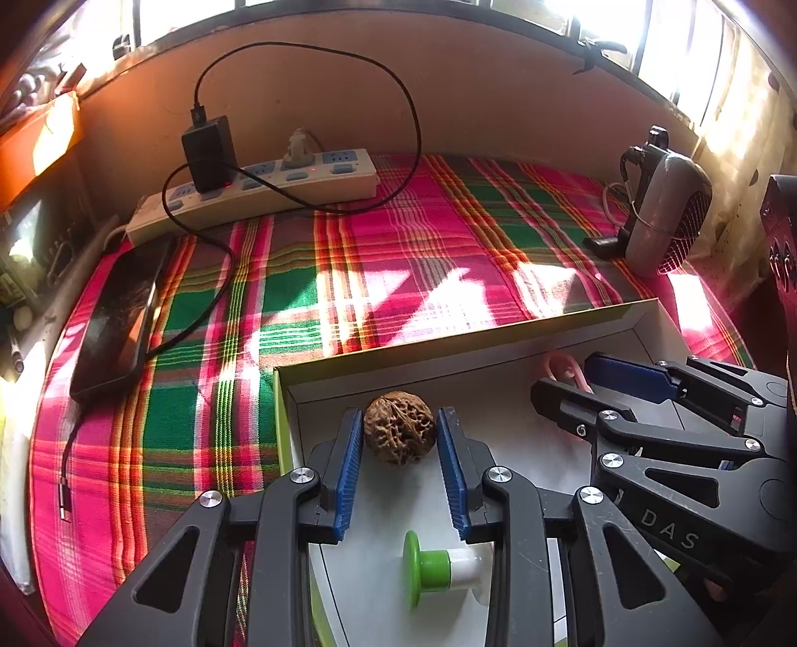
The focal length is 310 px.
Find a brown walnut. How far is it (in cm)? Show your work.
Location: (399, 427)
Edges: (399, 390), (399, 465)
Apparent size = 465 - 390 = 75 px
Actual size ≈ 2.9 cm
Distance = focal length * actual size / apparent size = 310 * 2.9 / 75 = 12.0 cm
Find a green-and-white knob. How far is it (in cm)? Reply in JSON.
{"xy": [439, 568], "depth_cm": 8.2}
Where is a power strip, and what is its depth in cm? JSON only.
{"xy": [259, 187], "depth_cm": 22.6}
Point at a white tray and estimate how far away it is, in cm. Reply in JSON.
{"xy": [498, 344], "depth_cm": 14.2}
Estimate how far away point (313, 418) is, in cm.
13.7
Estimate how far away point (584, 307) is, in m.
0.20
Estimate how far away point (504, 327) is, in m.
0.13
